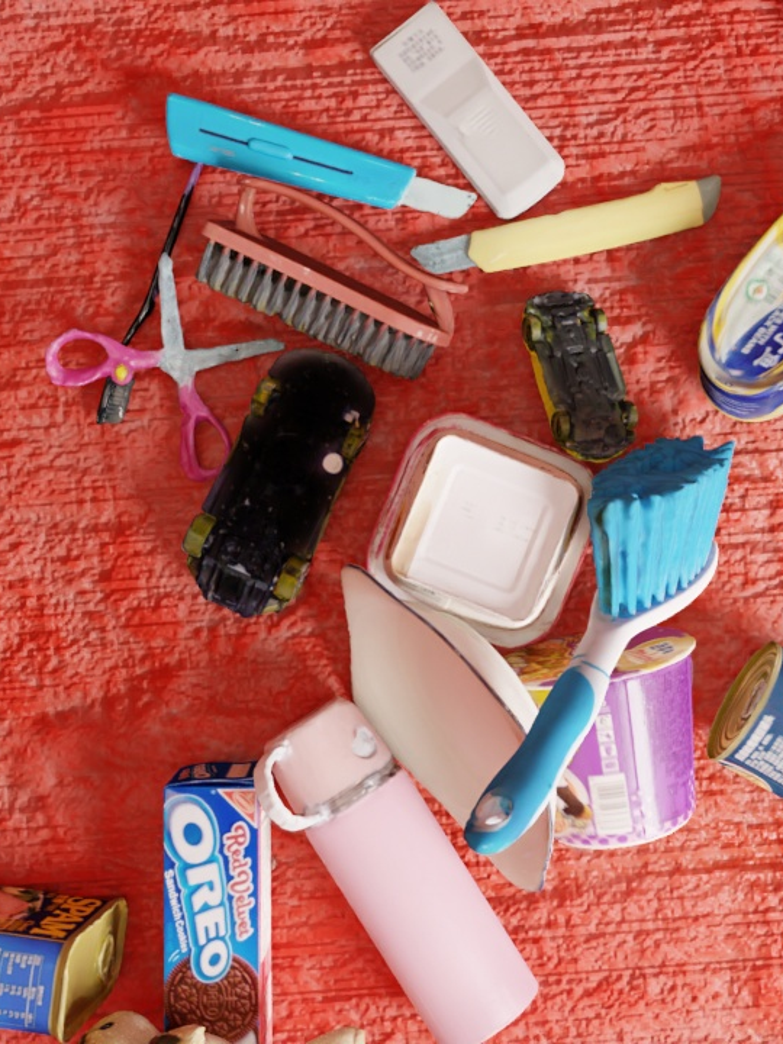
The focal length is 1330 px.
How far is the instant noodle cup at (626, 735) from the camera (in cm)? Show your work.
Opposite edges: (574, 637), (576, 847)
Actual span across the line of sight: about 11.5 cm
Span in pixels = sqrt((576 - 574)^2 + (847 - 637)^2) = 210 px
Depth = focal length * actual span / span in pixels = 1330 * 11.5 / 210 = 72.8 cm
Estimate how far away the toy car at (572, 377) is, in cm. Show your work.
Opposite edges: (555, 290), (607, 462)
Actual span across the line of sight: about 10.1 cm
Span in pixels = sqrt((607 - 555)^2 + (462 - 290)^2) = 180 px
Depth = focal length * actual span / span in pixels = 1330 * 10.1 / 180 = 74.6 cm
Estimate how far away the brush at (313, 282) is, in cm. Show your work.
Opposite edges: (211, 220), (450, 339)
Actual span across the line of sight: about 14.9 cm
Span in pixels = sqrt((450 - 211)^2 + (339 - 220)^2) = 267 px
Depth = focal length * actual span / span in pixels = 1330 * 14.9 / 267 = 74.2 cm
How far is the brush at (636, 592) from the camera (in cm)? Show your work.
Opposite edges: (657, 439), (507, 848)
Actual span across the line of sight: about 20.9 cm
Span in pixels = sqrt((657 - 507)^2 + (848 - 439)^2) = 436 px
Depth = focal length * actual span / span in pixels = 1330 * 20.9 / 436 = 63.8 cm
